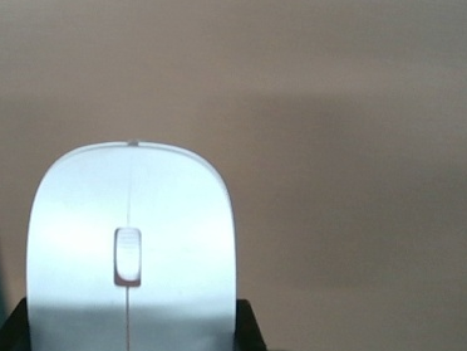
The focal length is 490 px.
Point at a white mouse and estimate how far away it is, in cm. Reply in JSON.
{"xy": [131, 245], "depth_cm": 13.0}
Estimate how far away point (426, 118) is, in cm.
26.0
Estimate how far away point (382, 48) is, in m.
0.25
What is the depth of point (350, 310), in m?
0.30
